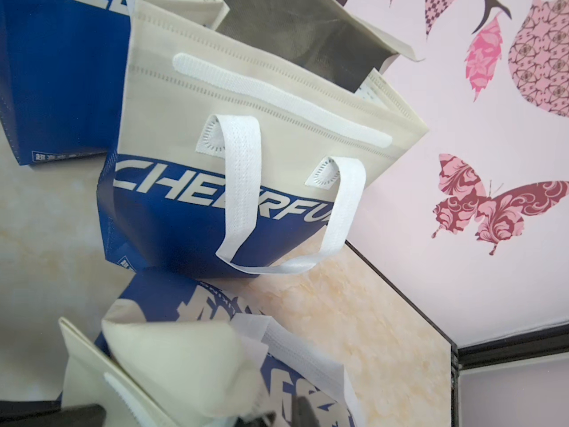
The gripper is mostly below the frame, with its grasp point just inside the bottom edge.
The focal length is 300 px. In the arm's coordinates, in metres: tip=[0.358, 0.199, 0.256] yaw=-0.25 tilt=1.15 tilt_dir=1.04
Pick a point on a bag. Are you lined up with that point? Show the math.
Bag: pixel (220, 103)
Going straight down, the gripper lands at: (275, 417)
Gap right in the picture ≈ -0.032 m
Gap up in the picture ≈ 0.147 m
Picture right, in the arm's axes = (cos(yaw), sin(yaw)) = (cos(-0.25), sin(-0.25)) = (0.969, -0.247)
Picture up, in the arm's axes = (-sin(yaw), cos(yaw)) = (0.247, 0.969)
Move = gap right * picture right + gap up * picture up = -0.032 * (0.969, -0.247) + 0.147 * (0.247, 0.969) = (0.005, 0.150) m
Target = tip + move = (0.358, 0.199) + (0.005, 0.150) = (0.363, 0.349) m
Length of the move = sqrt(0.005^2 + 0.150^2) = 0.150 m
Lined up (within 0.02 m)? 0.150 >= 0.02, so no
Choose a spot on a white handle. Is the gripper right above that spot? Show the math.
White handle: pixel (241, 129)
Going straight down, the gripper lands at: (275, 417)
Gap right in the picture ≈ -0.018 m
Gap up in the picture ≈ 0.138 m
Picture right, in the arm's axes = (cos(yaw), sin(yaw)) = (cos(-0.25), sin(-0.25)) = (0.969, -0.247)
Picture up, in the arm's axes = (-sin(yaw), cos(yaw)) = (0.247, 0.969)
Move = gap right * picture right + gap up * picture up = -0.018 * (0.969, -0.247) + 0.138 * (0.247, 0.969) = (0.017, 0.138) m
Target = tip + move = (0.358, 0.199) + (0.017, 0.138) = (0.375, 0.337) m
Length of the move = sqrt(0.017^2 + 0.138^2) = 0.139 m
Lined up (within 0.02 m)? 0.139 >= 0.02, so no
